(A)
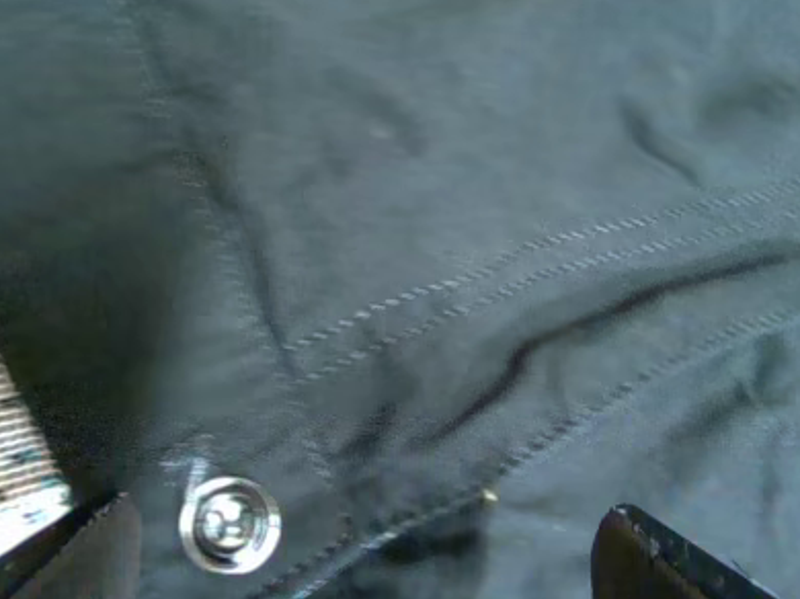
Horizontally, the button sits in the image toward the left.
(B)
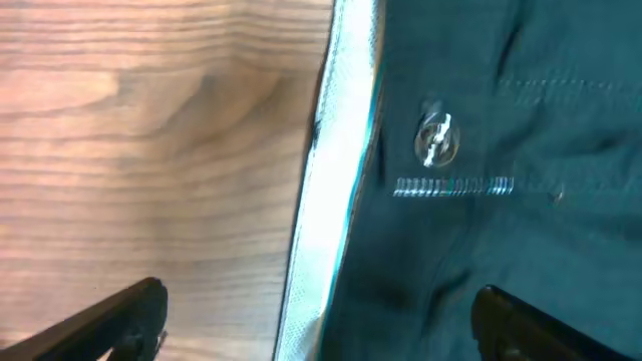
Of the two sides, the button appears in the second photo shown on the right.
